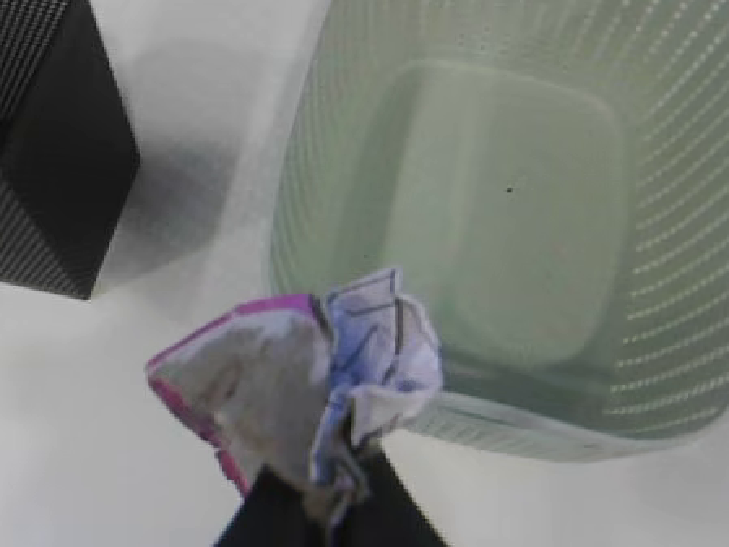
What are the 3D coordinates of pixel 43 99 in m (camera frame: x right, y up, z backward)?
(-0.100, 0.054, -0.246)

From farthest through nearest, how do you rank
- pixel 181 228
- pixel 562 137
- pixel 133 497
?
pixel 562 137
pixel 181 228
pixel 133 497

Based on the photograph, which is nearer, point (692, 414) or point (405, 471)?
point (692, 414)

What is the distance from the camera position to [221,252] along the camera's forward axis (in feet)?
1.105

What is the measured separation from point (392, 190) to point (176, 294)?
0.341 ft

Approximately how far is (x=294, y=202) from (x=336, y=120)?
0.068m

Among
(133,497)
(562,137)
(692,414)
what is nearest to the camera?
(692,414)

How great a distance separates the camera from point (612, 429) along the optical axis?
0.972 ft

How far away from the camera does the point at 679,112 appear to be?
339mm

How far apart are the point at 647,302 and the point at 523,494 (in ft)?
0.289

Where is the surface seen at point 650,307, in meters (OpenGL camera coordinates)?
(0.109, -0.013, -0.311)

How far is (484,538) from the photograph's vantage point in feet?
0.976

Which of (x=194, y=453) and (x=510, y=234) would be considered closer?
(x=194, y=453)

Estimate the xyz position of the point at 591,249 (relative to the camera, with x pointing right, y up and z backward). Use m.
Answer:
(0.097, 0.010, -0.347)

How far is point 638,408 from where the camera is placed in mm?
287

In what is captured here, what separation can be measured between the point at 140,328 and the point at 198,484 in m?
0.068

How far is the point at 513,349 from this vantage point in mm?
326

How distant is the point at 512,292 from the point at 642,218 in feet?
0.208

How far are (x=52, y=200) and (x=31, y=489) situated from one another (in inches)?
4.31

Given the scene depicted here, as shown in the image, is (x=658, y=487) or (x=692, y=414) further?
(x=658, y=487)

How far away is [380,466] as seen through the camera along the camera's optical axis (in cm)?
10.3

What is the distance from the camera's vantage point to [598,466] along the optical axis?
1.026ft

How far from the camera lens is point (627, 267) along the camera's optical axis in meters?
0.338
